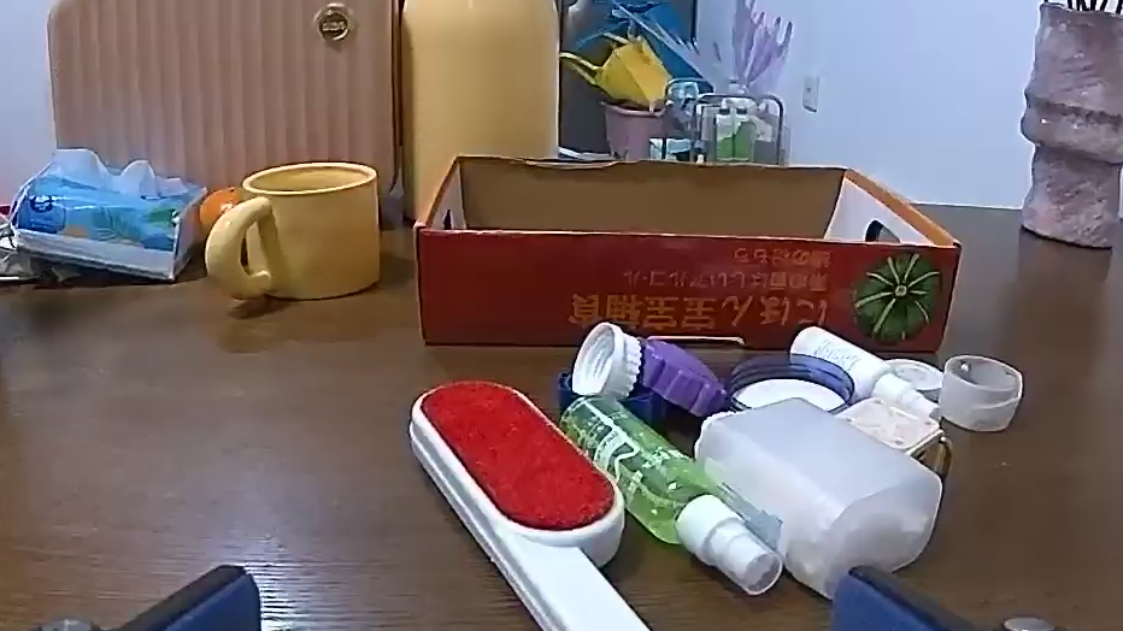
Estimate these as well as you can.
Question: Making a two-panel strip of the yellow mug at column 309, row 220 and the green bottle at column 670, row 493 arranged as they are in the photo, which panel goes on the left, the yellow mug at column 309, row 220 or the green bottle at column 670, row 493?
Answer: the yellow mug

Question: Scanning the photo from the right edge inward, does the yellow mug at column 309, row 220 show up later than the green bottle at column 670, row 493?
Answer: yes

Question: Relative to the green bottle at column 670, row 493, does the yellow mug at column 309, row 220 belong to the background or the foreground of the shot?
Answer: the background

